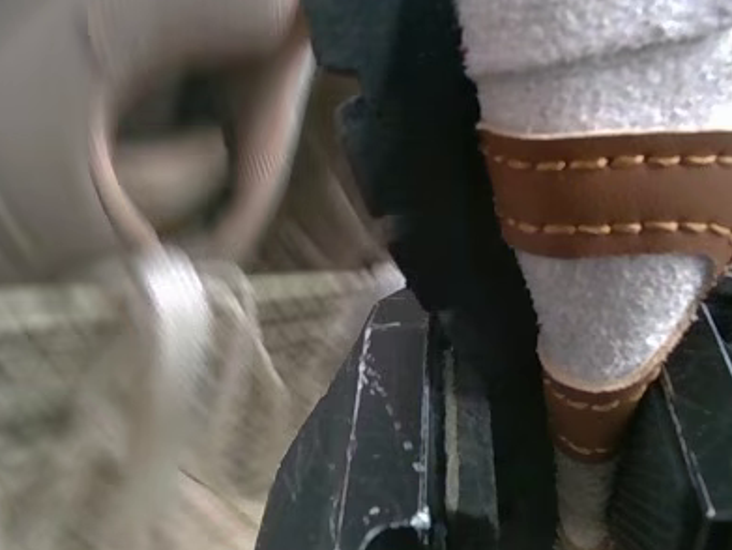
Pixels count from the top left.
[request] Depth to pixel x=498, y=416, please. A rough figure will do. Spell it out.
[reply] seventy-one millimetres
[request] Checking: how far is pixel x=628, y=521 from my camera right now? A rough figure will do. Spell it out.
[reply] sixty-eight millimetres
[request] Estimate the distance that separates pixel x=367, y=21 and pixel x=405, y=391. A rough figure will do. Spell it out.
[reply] thirty-two millimetres
